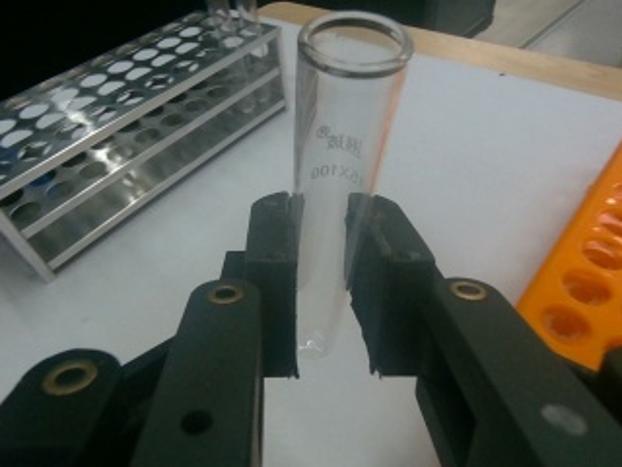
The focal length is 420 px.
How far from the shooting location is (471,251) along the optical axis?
0.840ft

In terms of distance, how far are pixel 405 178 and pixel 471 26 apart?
1801 mm

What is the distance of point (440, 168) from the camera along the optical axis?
31.0 centimetres

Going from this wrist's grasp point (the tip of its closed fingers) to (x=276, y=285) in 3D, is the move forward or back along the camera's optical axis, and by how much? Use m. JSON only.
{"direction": "back", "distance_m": 0.036}

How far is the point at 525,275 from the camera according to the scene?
0.241m

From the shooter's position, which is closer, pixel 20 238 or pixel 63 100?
pixel 20 238

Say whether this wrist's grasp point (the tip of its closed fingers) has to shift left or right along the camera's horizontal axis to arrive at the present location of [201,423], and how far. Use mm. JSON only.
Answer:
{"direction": "left", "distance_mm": 17}

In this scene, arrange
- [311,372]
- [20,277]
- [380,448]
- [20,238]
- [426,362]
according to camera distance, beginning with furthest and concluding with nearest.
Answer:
[20,277] → [20,238] → [311,372] → [380,448] → [426,362]

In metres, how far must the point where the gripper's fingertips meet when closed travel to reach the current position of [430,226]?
0.175

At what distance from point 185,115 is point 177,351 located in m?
0.275

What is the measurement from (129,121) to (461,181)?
0.226 meters

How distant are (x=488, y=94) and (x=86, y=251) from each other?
0.348m

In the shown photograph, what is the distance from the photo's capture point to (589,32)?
1961 millimetres

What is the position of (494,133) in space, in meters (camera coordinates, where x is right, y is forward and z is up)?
(0.142, 0.334, 0.078)

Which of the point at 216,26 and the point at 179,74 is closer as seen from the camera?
the point at 179,74

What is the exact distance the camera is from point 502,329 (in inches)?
2.61

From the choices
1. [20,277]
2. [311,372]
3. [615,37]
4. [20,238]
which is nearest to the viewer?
[311,372]

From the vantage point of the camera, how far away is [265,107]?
0.360 metres

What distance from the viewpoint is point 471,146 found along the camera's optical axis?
0.325 meters

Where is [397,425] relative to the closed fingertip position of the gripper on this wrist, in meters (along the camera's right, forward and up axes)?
(0.035, 0.078, -0.079)

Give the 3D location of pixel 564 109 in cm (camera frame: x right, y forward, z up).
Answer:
(20.3, 34.6, 9.9)

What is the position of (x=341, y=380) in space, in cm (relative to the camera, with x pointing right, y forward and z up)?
(1.4, 20.7, -7.2)

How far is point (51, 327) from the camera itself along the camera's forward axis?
239 millimetres

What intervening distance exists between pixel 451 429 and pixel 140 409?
0.165ft

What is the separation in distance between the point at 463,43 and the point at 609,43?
1867 mm

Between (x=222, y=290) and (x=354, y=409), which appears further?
(x=354, y=409)

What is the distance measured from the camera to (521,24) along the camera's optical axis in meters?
2.073
